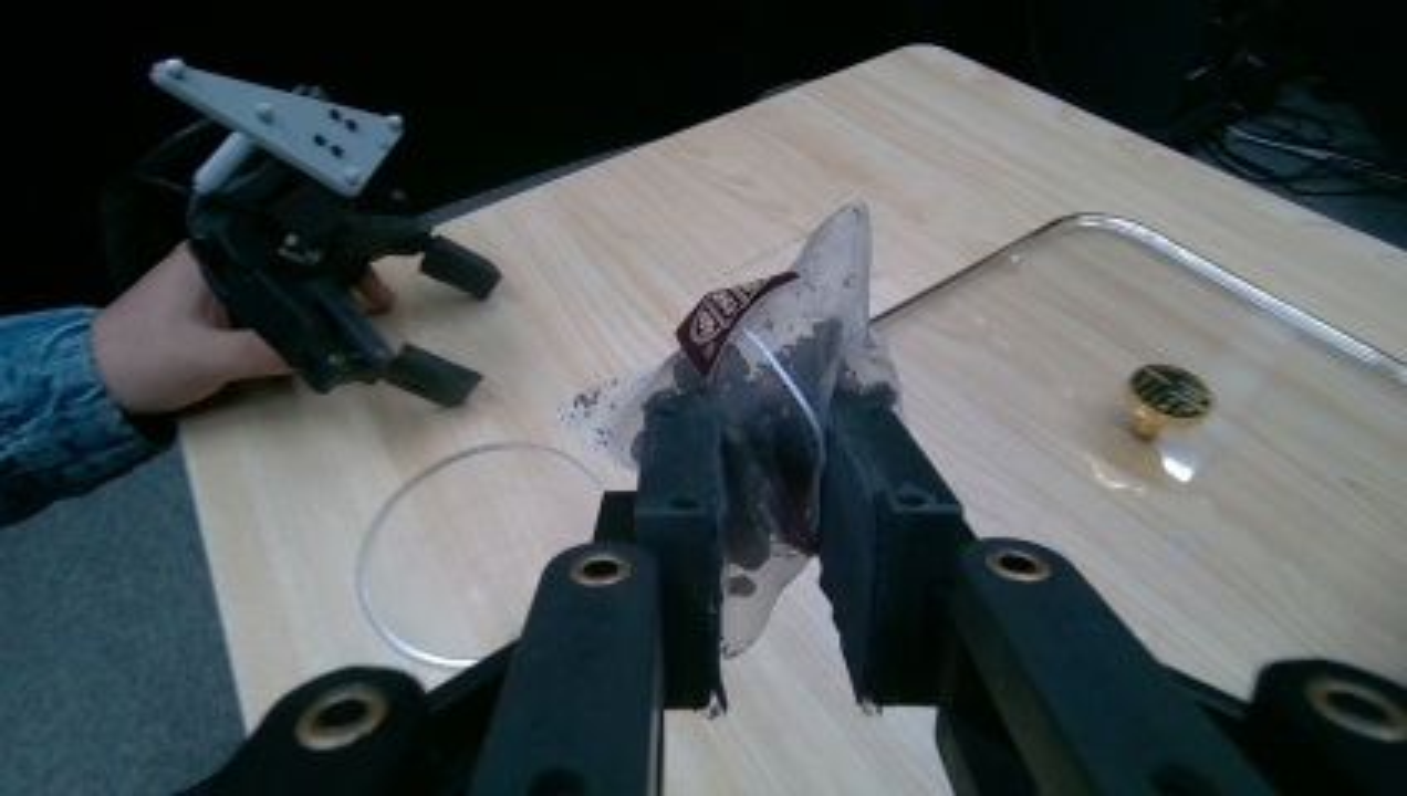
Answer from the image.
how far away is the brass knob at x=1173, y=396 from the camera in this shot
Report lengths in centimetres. 30.3 cm
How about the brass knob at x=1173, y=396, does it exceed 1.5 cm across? yes
